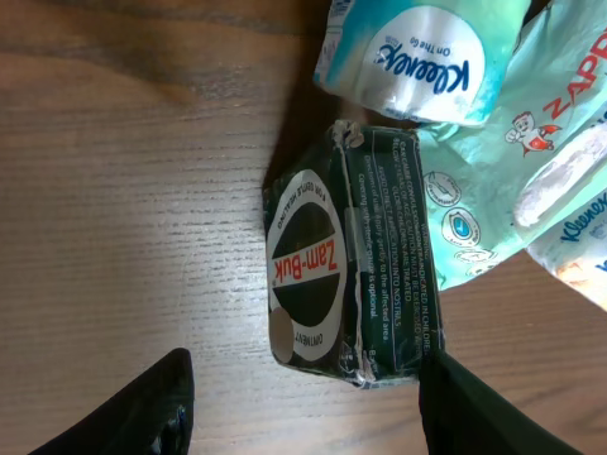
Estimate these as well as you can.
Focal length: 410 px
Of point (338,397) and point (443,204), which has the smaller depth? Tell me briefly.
Looks like point (443,204).
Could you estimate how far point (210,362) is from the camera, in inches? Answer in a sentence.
It's roughly 7.5 in from the lens.
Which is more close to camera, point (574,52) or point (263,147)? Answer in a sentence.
Point (574,52) is the nearer one.
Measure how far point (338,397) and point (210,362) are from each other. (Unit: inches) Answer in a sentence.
The distance is about 2.9 in.
